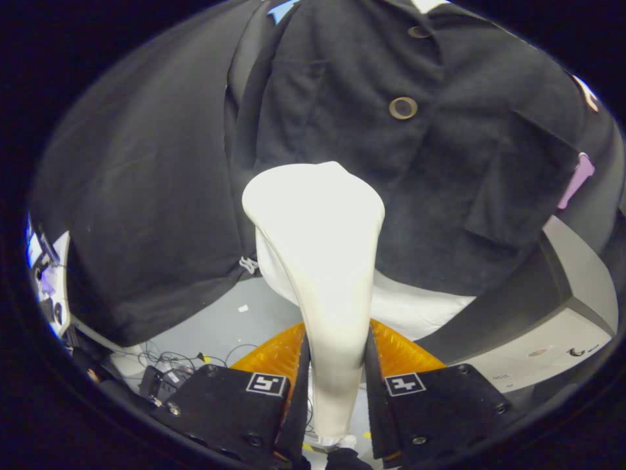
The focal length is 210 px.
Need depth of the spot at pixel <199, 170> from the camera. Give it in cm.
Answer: 79.6 cm
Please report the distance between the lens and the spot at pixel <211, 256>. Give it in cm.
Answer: 114.0 cm
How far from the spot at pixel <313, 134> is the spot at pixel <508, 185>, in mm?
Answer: 194 mm
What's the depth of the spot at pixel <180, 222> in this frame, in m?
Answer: 0.890 m
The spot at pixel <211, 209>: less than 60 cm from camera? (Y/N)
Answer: N
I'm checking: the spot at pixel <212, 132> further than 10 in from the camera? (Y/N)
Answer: Y
